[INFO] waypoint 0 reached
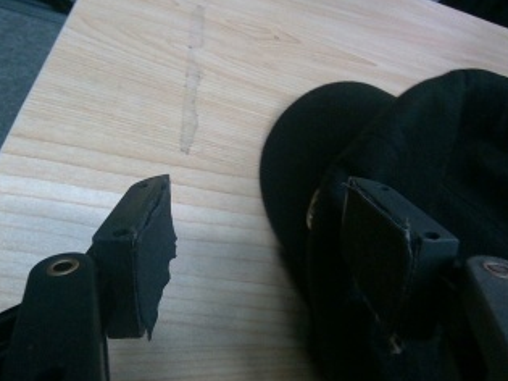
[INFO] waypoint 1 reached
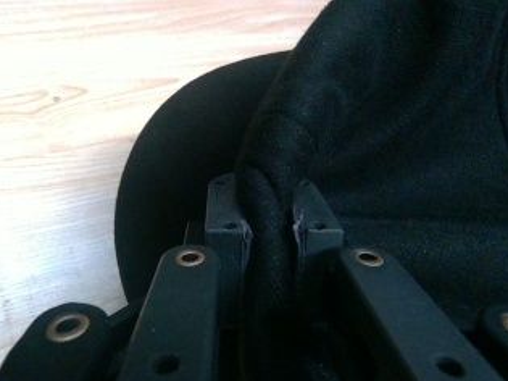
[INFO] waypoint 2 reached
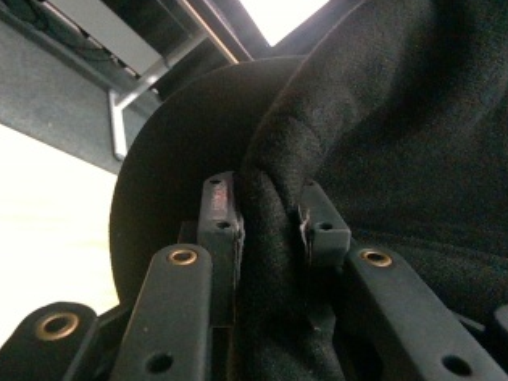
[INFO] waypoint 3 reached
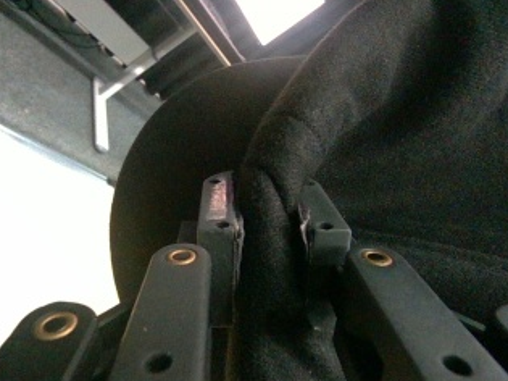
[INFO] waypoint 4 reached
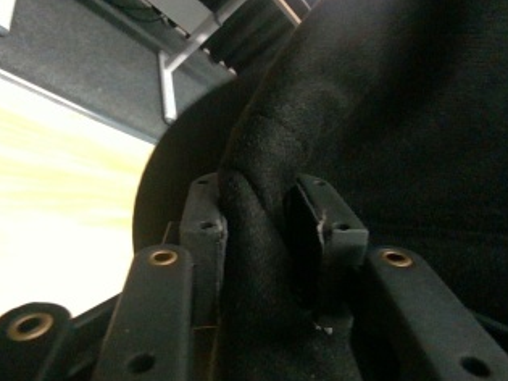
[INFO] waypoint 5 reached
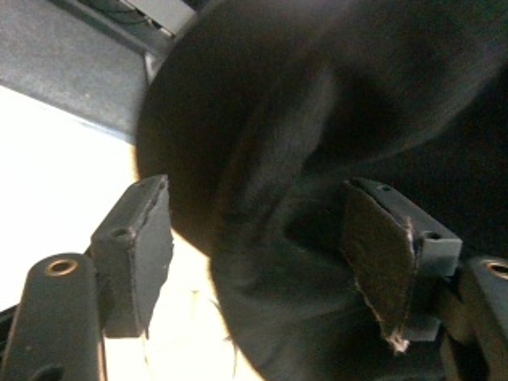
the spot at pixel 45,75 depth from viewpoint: 120.2 centimetres.
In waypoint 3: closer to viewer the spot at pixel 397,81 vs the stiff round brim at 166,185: The spot at pixel 397,81.
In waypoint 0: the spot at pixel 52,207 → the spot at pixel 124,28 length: 13.8 centimetres.
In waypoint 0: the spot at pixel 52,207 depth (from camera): 13.6 centimetres.
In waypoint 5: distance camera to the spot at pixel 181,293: 47.7 centimetres.
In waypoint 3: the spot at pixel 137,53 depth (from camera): 168.5 centimetres.
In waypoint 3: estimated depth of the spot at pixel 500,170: 14.8 centimetres.
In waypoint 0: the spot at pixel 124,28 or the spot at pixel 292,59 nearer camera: The spot at pixel 124,28.
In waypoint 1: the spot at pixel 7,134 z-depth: 20.1 centimetres.
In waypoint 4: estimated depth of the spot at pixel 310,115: 10.4 centimetres.
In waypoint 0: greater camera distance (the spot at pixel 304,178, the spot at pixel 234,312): The spot at pixel 304,178.
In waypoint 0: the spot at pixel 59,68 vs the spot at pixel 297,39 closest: The spot at pixel 59,68.
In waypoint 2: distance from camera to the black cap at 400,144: 13.9 centimetres.
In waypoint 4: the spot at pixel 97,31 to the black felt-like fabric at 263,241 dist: 173.0 centimetres.
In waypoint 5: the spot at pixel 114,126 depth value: 134.8 centimetres.
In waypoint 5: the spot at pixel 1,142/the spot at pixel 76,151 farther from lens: The spot at pixel 76,151.
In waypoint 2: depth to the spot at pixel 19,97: 125.4 centimetres.
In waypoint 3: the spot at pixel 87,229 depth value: 44.7 centimetres.
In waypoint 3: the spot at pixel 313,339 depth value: 8.1 centimetres.
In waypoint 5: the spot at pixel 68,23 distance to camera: 145.2 centimetres.
